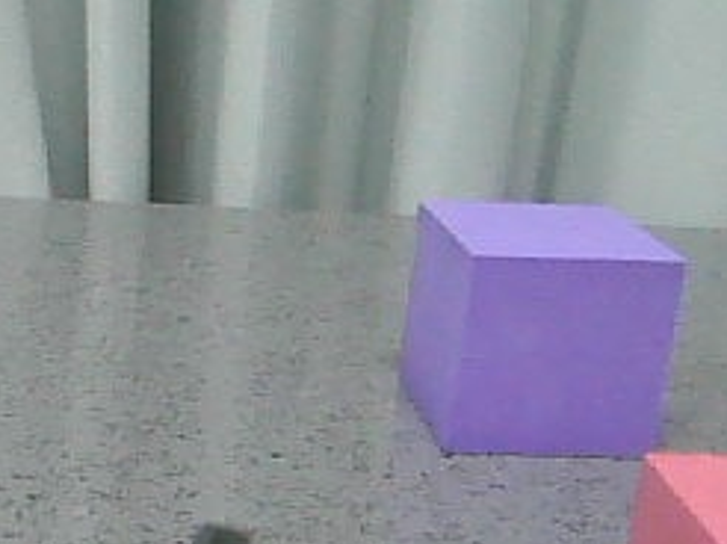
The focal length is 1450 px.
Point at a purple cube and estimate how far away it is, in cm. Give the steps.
Position in the image: (542, 303)
Edge pixels: (407, 323), (672, 334)
Apparent span = sqrt((672 - 407)^2 + (334 - 323)^2) = 265 px
Real span ≈ 8.0 cm
Distance = focal length * real span / apparent span = 1450 * 8.0 / 265 = 43.8 cm
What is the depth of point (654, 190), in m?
0.69
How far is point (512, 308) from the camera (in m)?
0.40
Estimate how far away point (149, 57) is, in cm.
65.9
